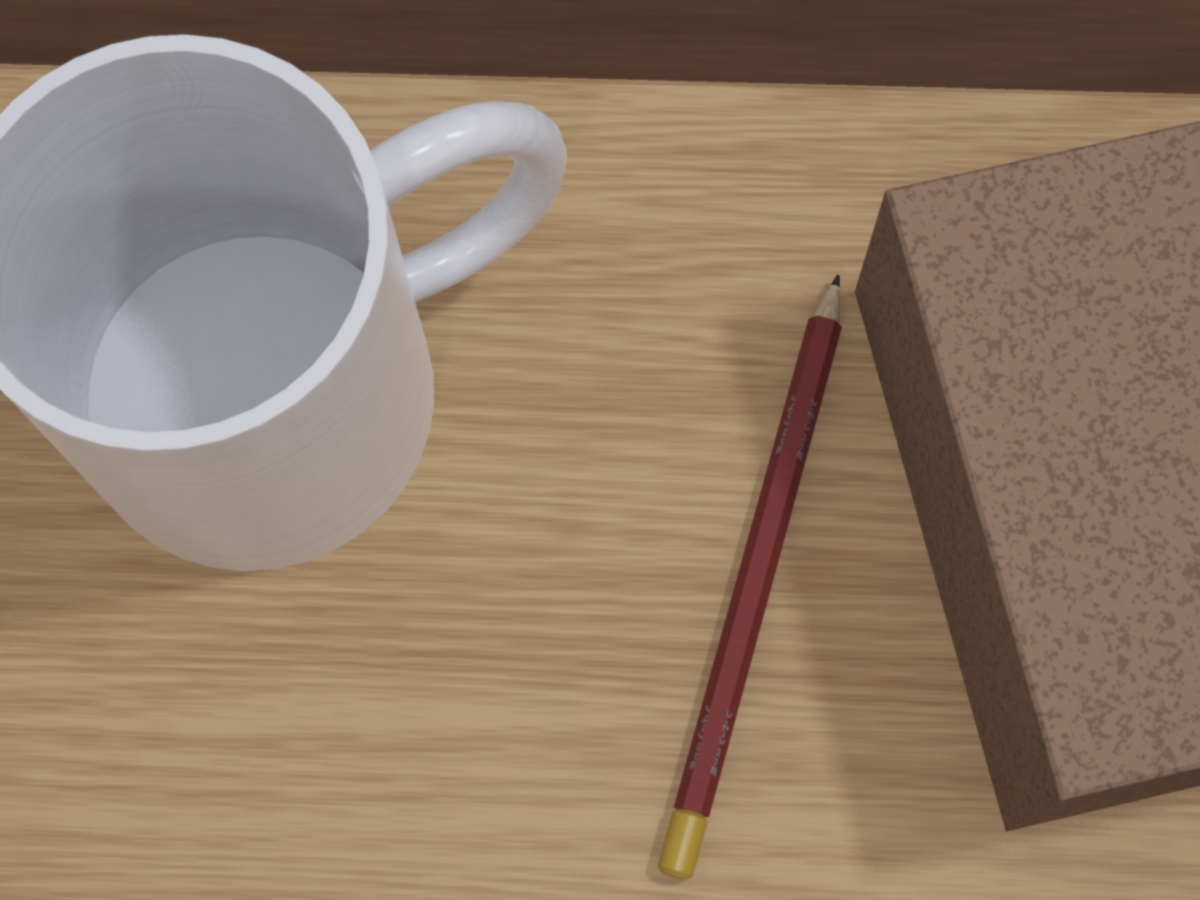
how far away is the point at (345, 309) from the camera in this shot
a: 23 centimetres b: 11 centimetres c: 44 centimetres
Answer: c
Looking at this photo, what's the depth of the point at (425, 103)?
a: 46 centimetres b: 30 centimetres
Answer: a
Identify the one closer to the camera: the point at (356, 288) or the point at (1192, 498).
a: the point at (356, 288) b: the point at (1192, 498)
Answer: b
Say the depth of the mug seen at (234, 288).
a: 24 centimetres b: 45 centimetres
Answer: b
